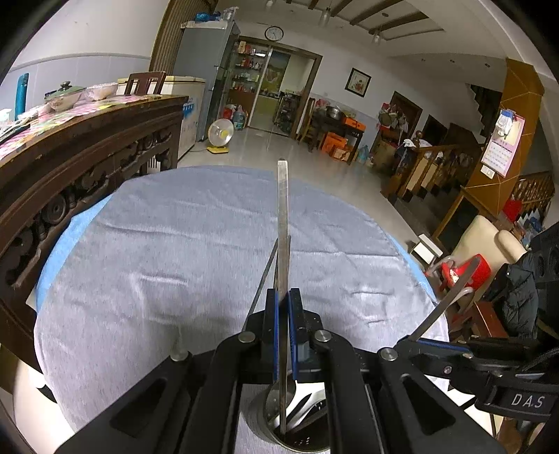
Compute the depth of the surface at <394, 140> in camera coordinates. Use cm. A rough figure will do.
407 cm.

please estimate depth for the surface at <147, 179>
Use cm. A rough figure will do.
47 cm.

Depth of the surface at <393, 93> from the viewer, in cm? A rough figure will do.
342 cm.

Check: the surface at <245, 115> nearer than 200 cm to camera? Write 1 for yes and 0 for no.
0

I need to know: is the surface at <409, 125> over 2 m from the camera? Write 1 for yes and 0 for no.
1

